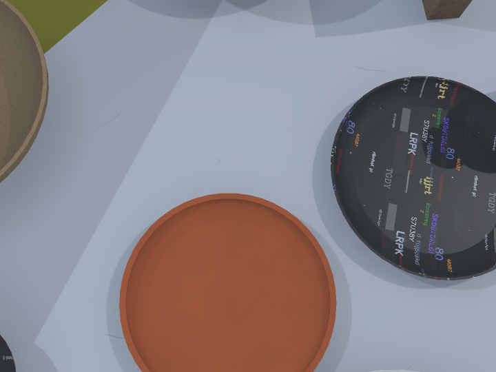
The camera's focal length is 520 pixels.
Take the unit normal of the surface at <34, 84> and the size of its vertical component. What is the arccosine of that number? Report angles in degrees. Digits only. 46
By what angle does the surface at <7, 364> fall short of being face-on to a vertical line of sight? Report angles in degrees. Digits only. 90
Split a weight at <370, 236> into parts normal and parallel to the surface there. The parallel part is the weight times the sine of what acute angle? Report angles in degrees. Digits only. 27
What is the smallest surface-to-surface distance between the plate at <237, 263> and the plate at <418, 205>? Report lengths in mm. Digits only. 23
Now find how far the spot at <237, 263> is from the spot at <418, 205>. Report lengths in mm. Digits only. 131
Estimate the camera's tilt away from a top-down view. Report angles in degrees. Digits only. 17
